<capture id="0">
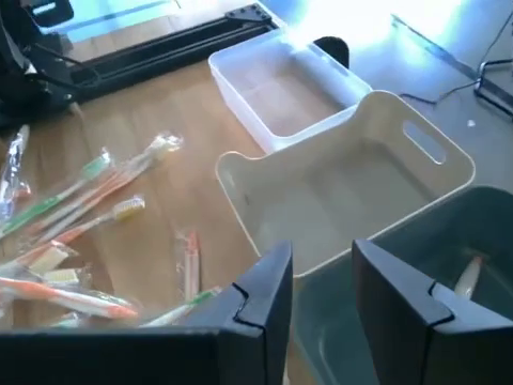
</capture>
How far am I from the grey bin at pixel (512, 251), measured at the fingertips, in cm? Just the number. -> 25.0
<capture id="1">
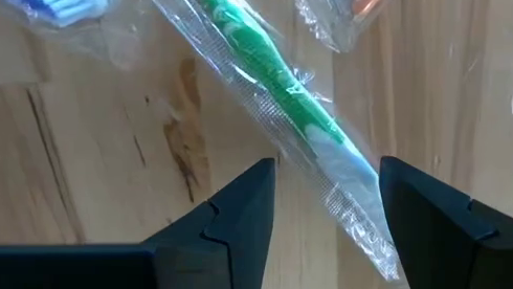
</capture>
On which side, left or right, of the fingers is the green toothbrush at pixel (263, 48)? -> left
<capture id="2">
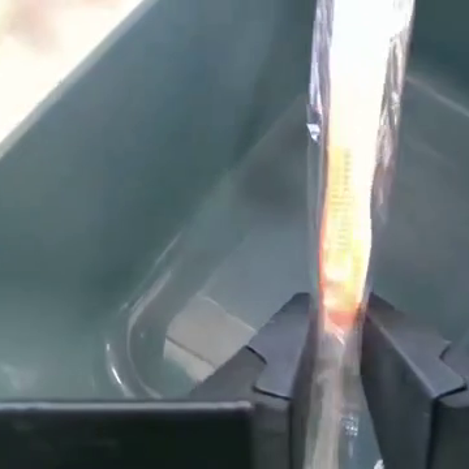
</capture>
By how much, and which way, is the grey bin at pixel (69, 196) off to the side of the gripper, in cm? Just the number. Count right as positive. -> -7.7
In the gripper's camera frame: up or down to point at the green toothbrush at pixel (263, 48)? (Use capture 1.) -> up
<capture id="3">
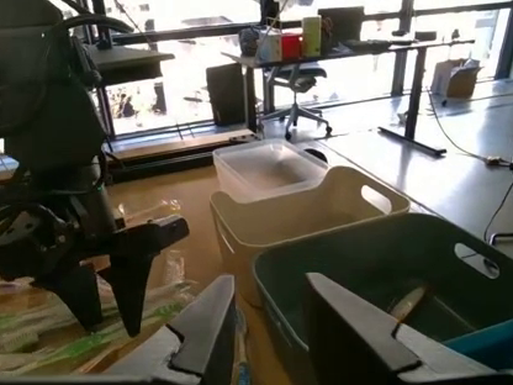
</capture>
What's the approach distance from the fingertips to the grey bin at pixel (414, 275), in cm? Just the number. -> 27.5
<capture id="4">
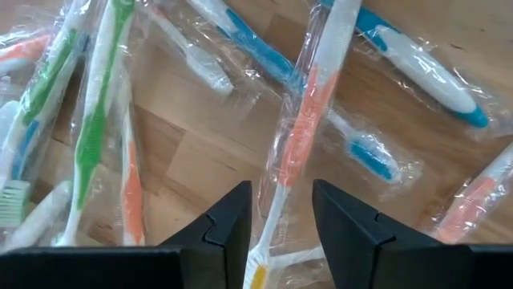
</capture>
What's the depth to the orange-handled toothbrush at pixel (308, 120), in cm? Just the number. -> 12.7
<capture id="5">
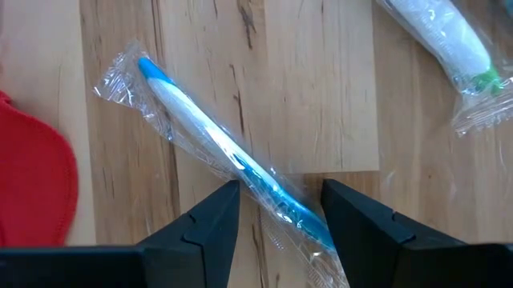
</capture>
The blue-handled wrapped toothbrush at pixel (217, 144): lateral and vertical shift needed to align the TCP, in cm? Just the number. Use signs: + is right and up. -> [-2.8, 1.9]
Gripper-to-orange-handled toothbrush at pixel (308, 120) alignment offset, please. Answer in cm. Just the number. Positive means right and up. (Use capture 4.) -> [1.2, 2.2]
